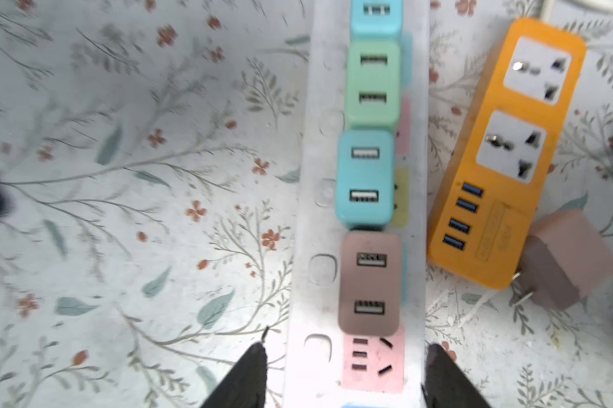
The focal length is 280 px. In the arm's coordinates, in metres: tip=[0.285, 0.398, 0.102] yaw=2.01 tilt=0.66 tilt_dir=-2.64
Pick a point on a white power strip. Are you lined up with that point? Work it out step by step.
White power strip: pixel (317, 301)
Where the gripper would land, going straight down: (352, 343)
Offset right in the picture: about -0.021 m
Offset up in the picture: about 0.009 m
Picture right, in the arm's axes = (cos(yaw), sin(yaw)) = (cos(2.01), sin(2.01)) = (-0.425, 0.905)
Picture up, in the arm's axes = (-sin(yaw), cos(yaw)) = (-0.905, -0.425)
Move = offset right * picture right + offset up * picture up = -0.021 * (-0.425, 0.905) + 0.009 * (-0.905, -0.425) = (0.001, -0.023) m
Goal = tip + move = (0.285, 0.398) + (0.001, -0.023) = (0.286, 0.375) m
Length of the move = sqrt(0.001^2 + (-0.023)^2) = 0.023 m
Lined up (within 0.02 m)? 0.023 >= 0.02, so no
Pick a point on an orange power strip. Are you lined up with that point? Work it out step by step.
Orange power strip: pixel (506, 151)
Where the gripper would land, going straight down: (352, 343)
Offset right in the picture: about 0.091 m
Offset up in the picture: about 0.092 m
Picture right, in the arm's axes = (cos(yaw), sin(yaw)) = (cos(2.01), sin(2.01)) = (-0.425, 0.905)
Picture up, in the arm's axes = (-sin(yaw), cos(yaw)) = (-0.905, -0.425)
Move = offset right * picture right + offset up * picture up = 0.091 * (-0.425, 0.905) + 0.092 * (-0.905, -0.425) = (-0.122, 0.043) m
Goal = tip + move = (0.285, 0.398) + (-0.122, 0.043) = (0.163, 0.441) m
Length of the move = sqrt((-0.122)^2 + 0.043^2) = 0.129 m
Lined up (within 0.02 m)? 0.129 >= 0.02, so no
